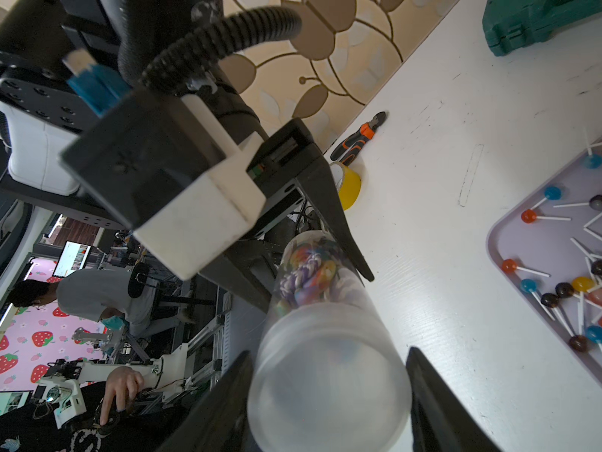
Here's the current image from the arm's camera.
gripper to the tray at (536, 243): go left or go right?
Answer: right
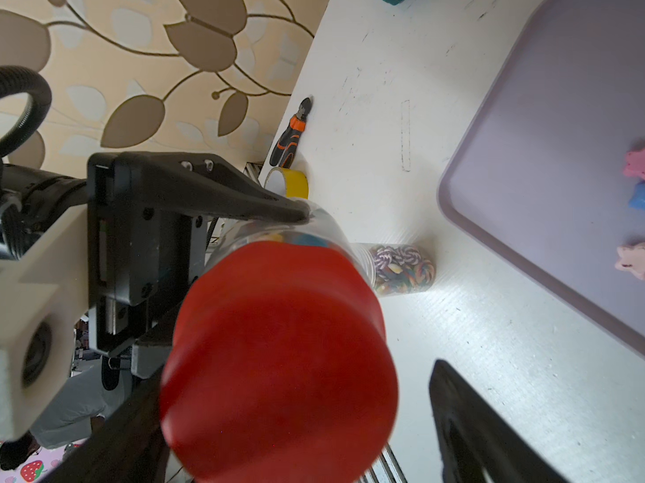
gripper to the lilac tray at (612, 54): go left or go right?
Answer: right
